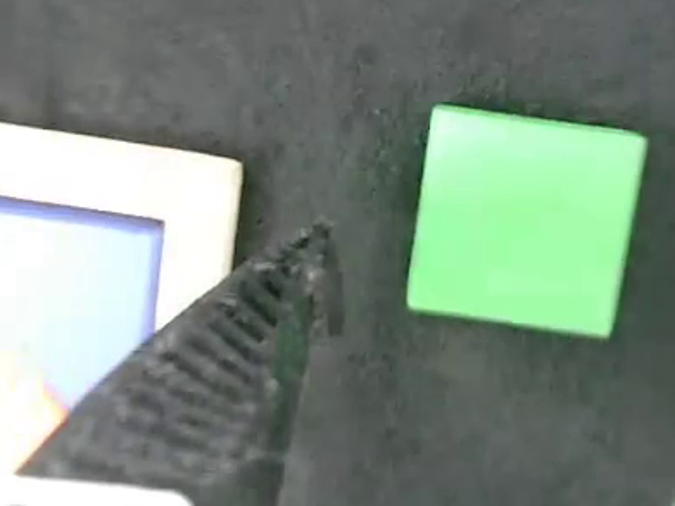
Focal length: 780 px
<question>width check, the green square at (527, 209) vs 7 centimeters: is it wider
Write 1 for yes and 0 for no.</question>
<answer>0</answer>
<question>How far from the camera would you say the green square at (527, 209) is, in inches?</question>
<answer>5.0 inches</answer>
